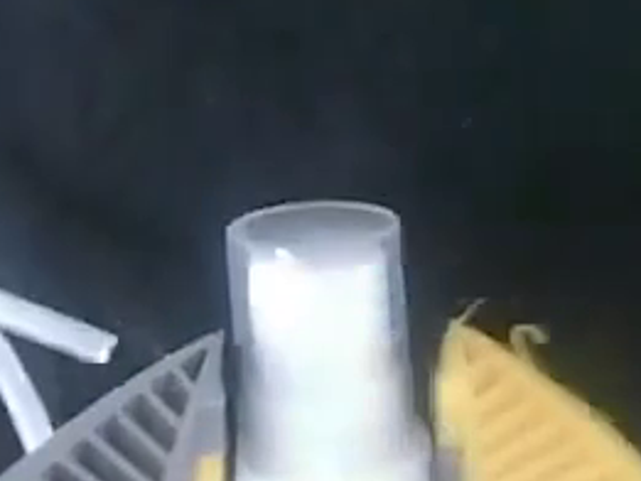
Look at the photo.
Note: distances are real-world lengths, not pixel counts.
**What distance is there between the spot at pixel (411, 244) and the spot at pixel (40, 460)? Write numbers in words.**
two inches

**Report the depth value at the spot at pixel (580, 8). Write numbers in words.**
five inches

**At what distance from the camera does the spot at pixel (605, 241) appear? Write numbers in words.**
five inches

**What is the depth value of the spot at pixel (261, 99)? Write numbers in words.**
five inches

